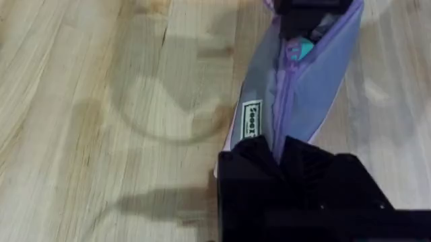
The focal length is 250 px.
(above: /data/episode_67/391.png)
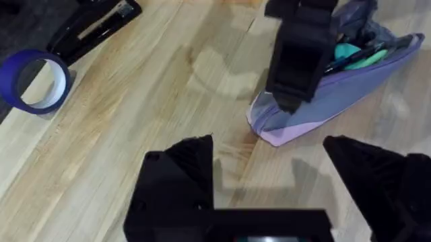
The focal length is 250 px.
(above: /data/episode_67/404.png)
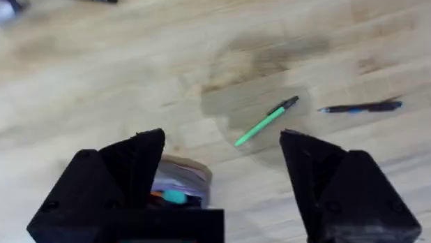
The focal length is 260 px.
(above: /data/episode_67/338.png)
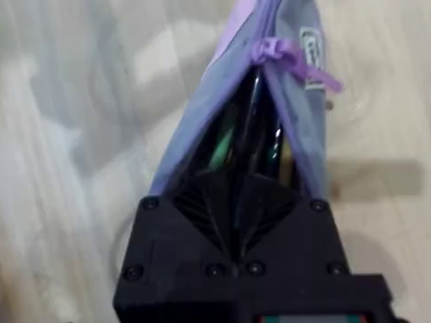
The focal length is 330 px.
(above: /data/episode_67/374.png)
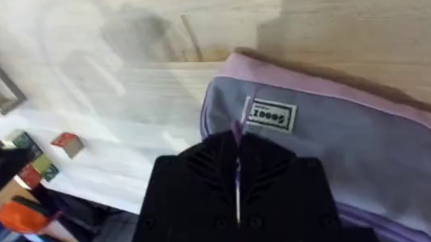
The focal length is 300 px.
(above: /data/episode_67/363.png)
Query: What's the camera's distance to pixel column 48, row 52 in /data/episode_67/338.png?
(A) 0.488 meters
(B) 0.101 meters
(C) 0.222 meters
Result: (A)
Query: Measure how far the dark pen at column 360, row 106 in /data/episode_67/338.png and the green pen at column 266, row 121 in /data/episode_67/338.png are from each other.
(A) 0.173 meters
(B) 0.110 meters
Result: (A)
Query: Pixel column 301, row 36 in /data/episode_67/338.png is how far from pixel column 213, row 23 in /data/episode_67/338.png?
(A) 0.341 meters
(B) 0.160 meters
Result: (B)
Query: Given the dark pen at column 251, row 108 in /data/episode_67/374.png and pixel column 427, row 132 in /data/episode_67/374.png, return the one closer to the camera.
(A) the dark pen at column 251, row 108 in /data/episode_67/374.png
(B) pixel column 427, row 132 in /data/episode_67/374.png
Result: (A)
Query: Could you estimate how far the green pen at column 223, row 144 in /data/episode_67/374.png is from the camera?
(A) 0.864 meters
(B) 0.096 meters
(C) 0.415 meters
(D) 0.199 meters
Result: (D)
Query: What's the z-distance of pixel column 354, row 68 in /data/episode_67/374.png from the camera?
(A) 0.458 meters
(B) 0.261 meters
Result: (B)
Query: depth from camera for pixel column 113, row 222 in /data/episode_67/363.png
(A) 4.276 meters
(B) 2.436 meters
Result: (B)
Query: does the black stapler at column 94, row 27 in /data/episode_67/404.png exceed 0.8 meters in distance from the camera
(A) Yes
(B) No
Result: (B)
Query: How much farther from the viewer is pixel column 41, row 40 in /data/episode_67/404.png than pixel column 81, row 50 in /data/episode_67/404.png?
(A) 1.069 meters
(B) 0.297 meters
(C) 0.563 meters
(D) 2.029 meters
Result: (A)
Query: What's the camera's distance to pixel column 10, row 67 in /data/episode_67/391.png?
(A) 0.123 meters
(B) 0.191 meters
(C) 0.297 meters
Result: (C)
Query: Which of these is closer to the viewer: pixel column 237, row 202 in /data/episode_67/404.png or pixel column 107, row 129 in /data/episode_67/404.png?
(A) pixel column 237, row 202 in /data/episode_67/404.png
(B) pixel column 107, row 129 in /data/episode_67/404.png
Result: (A)
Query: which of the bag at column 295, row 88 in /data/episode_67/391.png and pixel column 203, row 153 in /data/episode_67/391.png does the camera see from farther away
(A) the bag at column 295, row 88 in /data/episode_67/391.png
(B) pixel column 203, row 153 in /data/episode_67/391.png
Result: (B)
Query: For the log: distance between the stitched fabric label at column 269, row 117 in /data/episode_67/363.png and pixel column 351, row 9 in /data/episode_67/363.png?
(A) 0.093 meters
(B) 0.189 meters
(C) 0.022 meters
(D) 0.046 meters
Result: (A)
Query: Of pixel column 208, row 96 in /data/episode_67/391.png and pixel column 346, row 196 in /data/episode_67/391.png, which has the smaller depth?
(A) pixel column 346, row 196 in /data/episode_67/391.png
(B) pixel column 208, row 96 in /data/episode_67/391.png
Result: (A)
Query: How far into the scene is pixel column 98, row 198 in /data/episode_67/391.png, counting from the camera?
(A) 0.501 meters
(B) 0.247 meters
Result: (B)
